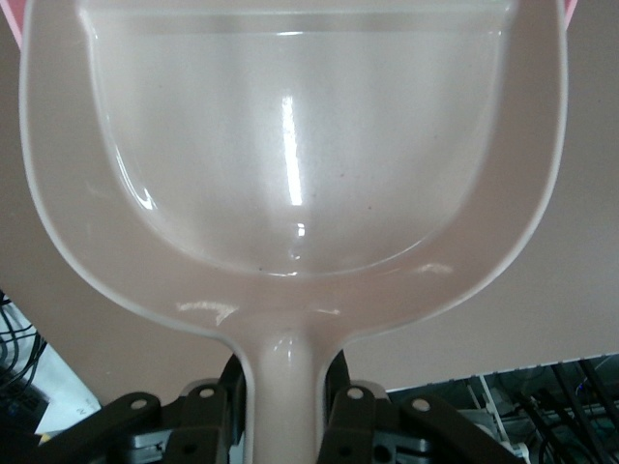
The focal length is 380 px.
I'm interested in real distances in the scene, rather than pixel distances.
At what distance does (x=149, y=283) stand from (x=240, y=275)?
4.7 cm

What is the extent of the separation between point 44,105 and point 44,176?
0.037m

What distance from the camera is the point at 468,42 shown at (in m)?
0.193

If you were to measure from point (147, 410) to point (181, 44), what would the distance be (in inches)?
6.95

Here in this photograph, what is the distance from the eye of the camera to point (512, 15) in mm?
185

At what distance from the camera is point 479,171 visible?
0.190 metres

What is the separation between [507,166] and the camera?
17.8 cm

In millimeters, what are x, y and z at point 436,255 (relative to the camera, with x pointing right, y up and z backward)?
(60, -9, -181)

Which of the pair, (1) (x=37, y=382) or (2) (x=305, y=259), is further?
(1) (x=37, y=382)

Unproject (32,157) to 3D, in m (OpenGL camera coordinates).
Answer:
(-0.114, 0.032, -0.151)

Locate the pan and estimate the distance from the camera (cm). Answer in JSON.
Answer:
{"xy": [291, 145], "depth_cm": 19.9}

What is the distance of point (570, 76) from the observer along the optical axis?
1.132 ft

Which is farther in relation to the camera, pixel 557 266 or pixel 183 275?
pixel 557 266

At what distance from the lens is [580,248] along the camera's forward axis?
1.566ft

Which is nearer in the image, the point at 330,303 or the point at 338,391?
the point at 338,391

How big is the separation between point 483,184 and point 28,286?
492 millimetres

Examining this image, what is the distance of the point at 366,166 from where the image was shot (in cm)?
19.9

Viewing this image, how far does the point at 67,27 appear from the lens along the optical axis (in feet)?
0.595
